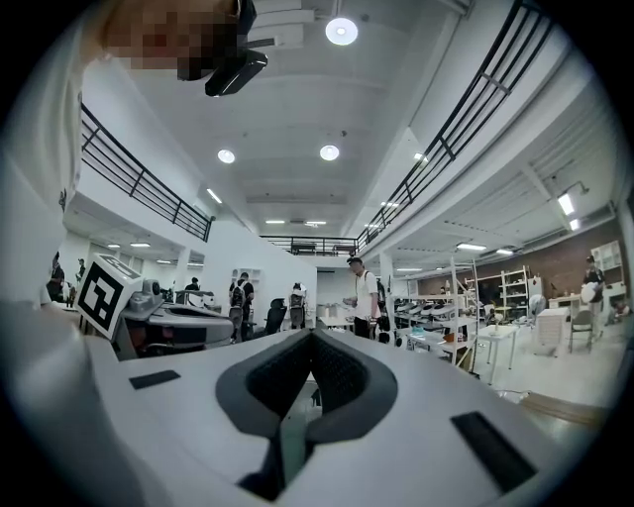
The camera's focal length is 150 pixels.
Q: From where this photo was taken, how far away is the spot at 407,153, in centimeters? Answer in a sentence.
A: The camera sees the spot at 407,153 at a depth of 427.7 cm.
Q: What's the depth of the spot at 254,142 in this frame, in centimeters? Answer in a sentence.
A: Looking through the camera, the spot at 254,142 is about 384.9 cm away.
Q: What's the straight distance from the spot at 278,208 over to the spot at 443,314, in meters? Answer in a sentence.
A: Going straight from the spot at 278,208 to the spot at 443,314 covers 7.672 m.
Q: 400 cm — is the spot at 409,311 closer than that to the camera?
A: yep
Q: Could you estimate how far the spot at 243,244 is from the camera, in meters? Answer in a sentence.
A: From where the picture was taken, the spot at 243,244 is about 4.466 m away.
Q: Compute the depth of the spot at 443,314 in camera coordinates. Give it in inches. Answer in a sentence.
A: From the viewpoint of this photo, the spot at 443,314 is 73.6 in away.
